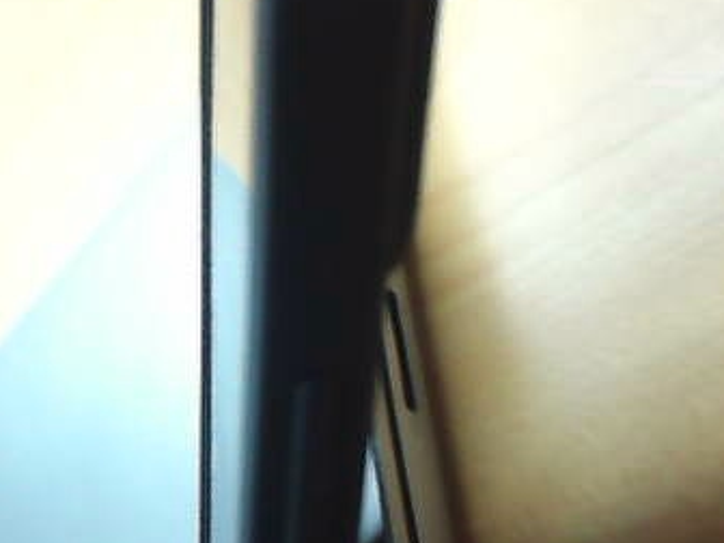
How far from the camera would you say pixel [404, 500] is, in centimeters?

Around 16.7 centimeters.

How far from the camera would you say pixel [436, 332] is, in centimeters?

Around 18.4 centimeters.

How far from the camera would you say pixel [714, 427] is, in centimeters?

Around 13.5 centimeters.

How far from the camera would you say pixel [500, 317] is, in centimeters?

Around 17.1 centimeters.

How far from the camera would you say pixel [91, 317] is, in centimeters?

Around 26.4 centimeters.

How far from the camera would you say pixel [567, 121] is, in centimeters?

Around 16.8 centimeters.

